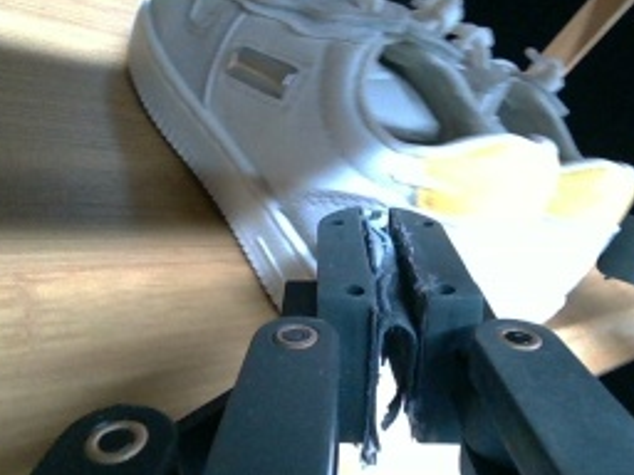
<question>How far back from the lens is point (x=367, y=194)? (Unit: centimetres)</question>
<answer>13.1 centimeters</answer>
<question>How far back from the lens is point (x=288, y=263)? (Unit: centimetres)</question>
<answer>13.7 centimeters</answer>
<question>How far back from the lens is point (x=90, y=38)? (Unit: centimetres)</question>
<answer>18.4 centimeters</answer>
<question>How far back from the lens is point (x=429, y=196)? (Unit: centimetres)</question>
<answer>13.3 centimeters</answer>
